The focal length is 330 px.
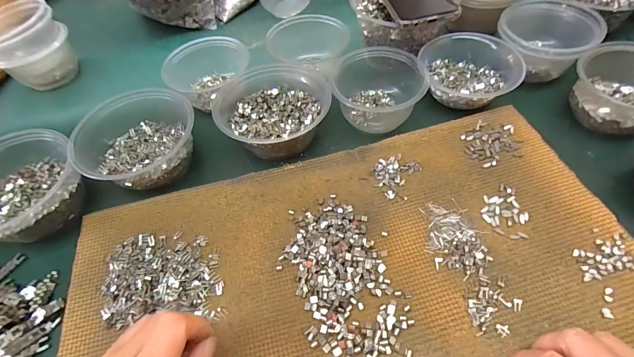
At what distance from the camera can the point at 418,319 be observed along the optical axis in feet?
0.921

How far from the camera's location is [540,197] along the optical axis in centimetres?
33.7

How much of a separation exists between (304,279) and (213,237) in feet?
0.358

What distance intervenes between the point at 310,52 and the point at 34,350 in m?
0.465

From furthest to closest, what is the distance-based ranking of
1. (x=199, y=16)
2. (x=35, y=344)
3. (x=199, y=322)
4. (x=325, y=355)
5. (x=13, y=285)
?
(x=199, y=16) > (x=13, y=285) > (x=35, y=344) > (x=325, y=355) > (x=199, y=322)

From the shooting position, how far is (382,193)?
1.165ft

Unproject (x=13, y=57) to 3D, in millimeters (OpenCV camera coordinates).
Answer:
(-430, -172, 465)

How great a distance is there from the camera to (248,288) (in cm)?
30.7

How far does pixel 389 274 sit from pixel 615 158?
0.286 meters

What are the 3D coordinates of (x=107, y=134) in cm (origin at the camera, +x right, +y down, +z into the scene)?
(-25.1, -5.2, 39.1)

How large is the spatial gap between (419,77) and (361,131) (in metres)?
0.096

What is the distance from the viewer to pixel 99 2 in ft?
2.047

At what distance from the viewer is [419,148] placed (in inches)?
15.19

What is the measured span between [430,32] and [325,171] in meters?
0.239

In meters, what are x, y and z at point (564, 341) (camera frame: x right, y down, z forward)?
(0.165, 0.109, 0.219)

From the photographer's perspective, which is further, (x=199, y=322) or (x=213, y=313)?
(x=213, y=313)

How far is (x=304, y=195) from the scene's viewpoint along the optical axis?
0.369 m

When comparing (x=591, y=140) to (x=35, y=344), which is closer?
(x=35, y=344)

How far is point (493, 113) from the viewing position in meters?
0.405

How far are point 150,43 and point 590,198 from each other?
666 millimetres

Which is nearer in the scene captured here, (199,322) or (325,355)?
(199,322)

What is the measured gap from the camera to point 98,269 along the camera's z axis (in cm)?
32.9

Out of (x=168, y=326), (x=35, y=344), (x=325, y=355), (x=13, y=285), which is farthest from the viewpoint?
(x=13, y=285)
